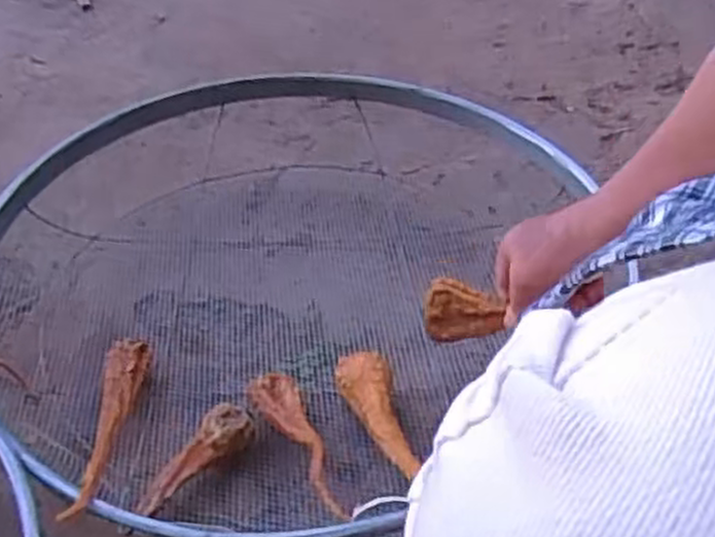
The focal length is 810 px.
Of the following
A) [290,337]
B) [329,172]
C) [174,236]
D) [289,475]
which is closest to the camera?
[289,475]

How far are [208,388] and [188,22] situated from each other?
67.4 cm

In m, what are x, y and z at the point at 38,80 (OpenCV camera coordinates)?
(-0.412, -0.243, 1.038)

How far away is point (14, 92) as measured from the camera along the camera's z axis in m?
1.016

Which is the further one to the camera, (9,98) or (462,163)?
(9,98)

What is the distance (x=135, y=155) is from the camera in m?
0.896

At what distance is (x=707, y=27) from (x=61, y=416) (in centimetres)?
103.0

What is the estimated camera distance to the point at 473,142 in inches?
36.56

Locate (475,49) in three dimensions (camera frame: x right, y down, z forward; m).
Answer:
(0.164, -0.304, 1.124)

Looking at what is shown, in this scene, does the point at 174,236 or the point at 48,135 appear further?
the point at 48,135

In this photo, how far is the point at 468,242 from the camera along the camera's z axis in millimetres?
795

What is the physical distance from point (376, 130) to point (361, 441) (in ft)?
1.503

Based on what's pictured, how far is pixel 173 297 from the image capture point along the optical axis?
0.731 m

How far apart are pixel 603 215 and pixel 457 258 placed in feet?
0.993

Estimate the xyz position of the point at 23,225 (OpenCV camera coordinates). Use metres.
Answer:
(-0.323, -0.041, 0.776)

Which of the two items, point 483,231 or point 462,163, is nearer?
point 483,231

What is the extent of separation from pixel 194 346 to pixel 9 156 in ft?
1.248

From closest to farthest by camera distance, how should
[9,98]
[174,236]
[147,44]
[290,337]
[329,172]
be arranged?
[290,337]
[174,236]
[329,172]
[9,98]
[147,44]

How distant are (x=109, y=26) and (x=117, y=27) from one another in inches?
0.75

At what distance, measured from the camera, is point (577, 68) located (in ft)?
3.553

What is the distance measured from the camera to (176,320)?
71.2cm

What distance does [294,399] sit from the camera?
1.957ft

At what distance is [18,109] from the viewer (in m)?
0.992
